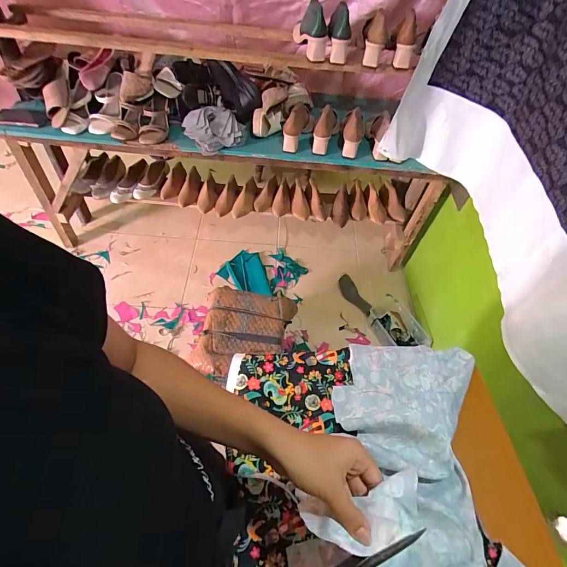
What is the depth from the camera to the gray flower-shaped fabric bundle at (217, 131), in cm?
116.3
